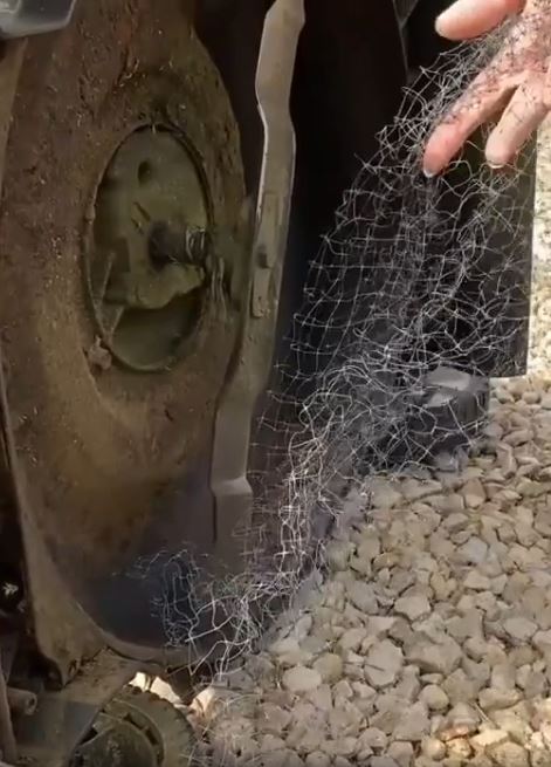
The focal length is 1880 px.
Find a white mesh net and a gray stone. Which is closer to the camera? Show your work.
White mesh net: at (374, 356), depth ~ 128.9 cm
Gray stone: at (434, 655), depth ~ 115.7 cm
Comparison: 115.7 < 128.9
Closer: gray stone
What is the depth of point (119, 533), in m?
1.085
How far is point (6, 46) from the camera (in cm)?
86.6
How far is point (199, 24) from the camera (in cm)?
111.0
